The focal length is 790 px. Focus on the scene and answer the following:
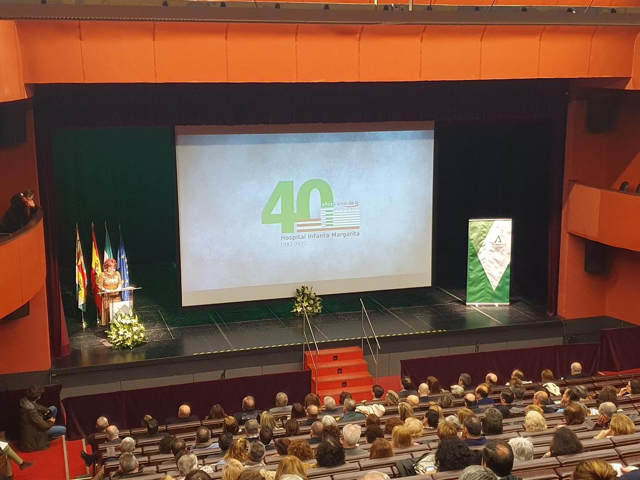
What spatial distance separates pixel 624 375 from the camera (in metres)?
12.3

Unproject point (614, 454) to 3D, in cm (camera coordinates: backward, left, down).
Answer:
(-611, -226, 165)

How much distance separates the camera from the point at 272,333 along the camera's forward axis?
14.2 m

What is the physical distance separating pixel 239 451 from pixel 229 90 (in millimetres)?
7862

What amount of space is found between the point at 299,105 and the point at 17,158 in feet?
15.7

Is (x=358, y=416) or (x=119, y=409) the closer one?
(x=358, y=416)

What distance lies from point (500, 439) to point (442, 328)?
7.42 metres

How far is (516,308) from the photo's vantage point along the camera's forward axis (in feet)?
52.5

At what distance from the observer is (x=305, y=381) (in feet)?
40.5

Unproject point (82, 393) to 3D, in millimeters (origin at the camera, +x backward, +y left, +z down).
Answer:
(-12719, 3806, 2465)

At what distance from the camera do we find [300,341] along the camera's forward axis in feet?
45.3

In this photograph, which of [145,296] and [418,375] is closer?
[418,375]

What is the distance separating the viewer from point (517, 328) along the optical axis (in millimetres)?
14852

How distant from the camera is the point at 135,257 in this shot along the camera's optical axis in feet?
61.9

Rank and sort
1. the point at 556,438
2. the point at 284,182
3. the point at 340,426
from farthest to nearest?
the point at 284,182
the point at 340,426
the point at 556,438

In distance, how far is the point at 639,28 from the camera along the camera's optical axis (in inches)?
526

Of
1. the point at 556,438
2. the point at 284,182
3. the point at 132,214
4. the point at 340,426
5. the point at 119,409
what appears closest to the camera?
the point at 556,438

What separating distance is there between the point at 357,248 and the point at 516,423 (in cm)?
756

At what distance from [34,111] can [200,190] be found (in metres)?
3.21

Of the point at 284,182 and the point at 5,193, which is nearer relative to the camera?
the point at 5,193

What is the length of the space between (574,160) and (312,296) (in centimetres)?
564

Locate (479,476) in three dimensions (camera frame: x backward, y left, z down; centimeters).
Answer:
(-449, -90, 134)

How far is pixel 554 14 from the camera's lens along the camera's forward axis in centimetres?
1262
